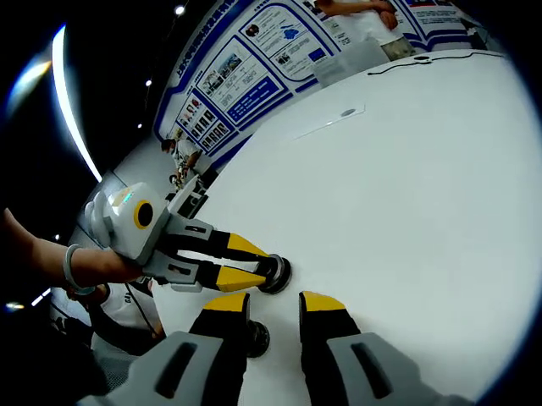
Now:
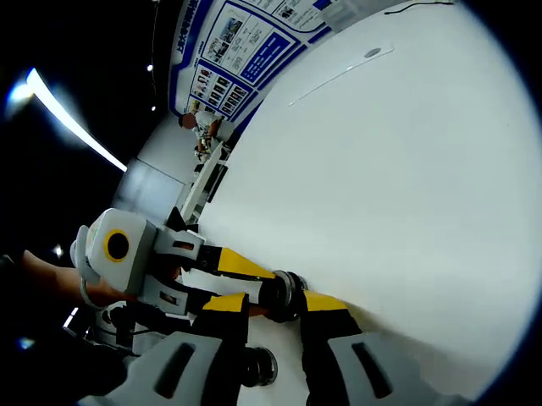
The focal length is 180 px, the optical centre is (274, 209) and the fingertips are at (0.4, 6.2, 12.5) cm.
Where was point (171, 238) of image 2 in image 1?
[183, 223]
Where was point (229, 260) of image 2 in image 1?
[236, 242]
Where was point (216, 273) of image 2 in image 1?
[221, 255]
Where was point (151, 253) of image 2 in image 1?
[162, 233]
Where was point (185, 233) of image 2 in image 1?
[196, 221]
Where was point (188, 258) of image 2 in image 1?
[200, 238]
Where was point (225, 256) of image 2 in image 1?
[233, 239]
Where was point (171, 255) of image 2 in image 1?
[183, 235]
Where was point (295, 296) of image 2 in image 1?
[283, 274]
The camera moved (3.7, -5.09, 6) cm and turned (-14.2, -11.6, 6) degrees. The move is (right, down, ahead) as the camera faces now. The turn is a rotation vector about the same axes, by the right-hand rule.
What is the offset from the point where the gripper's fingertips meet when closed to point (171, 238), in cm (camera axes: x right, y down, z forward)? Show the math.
In image 1: (183, 223)
Lens distortion: too large to triangulate
Depth ≈ 14.8 cm
Right of the camera ≈ -9.7 cm
Down from the camera ≈ 2.8 cm
Offset = (right, down, depth) − fingertips = (-9.7, 2.8, 14.8) − (0.4, 6.2, 12.5) = (-10.1, -3.4, 2.3) cm
Between the fingers? no
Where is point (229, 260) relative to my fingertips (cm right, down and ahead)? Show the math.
In image 1: (236, 242)
Lens distortion: small
Without the rotation = (236, 242) rotated by (14.2, 11.6, -6) degrees = (275, 198)
Shift in y = 198 − 260 = -62 px
Pixels from centre = 198 − 209 = -11 px
Depth = (focal length × move down − pixels from centre × move ahead) ÷ shift = (180 × (-5.09) − (-11) × 6) ÷ (-62) = (-916.2 − (-66)) ÷ (-62) = -850.2 ÷ (-62) = 13.7 cm
Right of the camera ≈ -3.6 cm
Down from the camera ≈ 4.1 cm
Offset = (right, down, depth) − fingertips = (-3.6, 4.1, 13.7) − (0.4, 6.2, 12.5) = (-4.0, -2.1, 1.2) cm
Between the fingers? no
